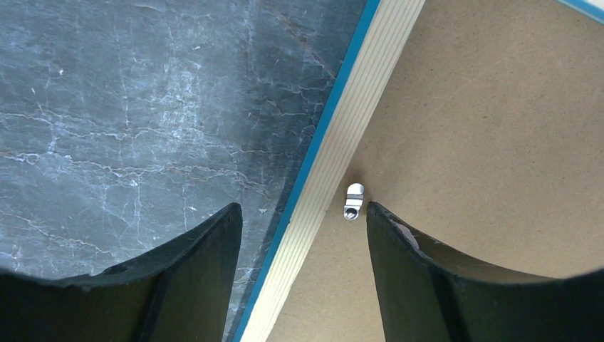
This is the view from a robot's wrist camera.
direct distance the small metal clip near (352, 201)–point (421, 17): 8.5 cm
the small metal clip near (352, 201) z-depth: 15.1 cm
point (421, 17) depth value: 12.0 cm
